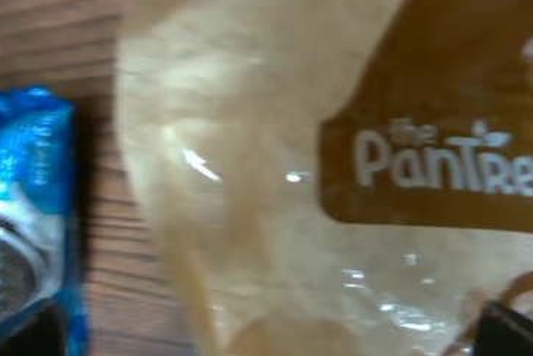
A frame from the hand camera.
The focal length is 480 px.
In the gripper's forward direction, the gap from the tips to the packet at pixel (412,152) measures 73 millimeters.
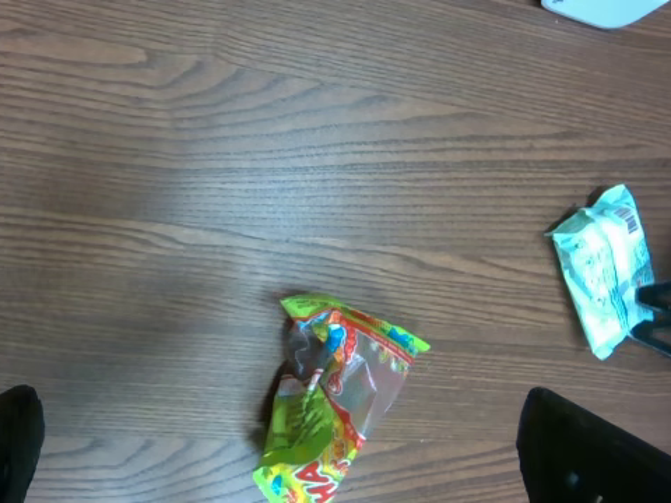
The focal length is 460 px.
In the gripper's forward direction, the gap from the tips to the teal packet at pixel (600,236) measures 281 millimeters.
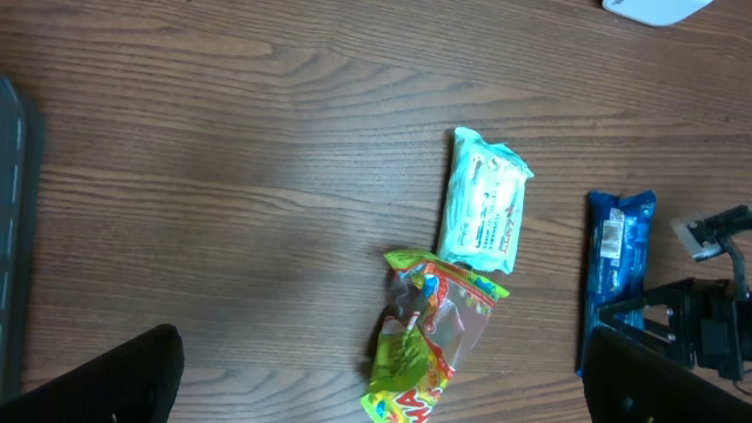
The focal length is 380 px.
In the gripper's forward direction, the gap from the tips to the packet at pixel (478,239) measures 225 millimeters.
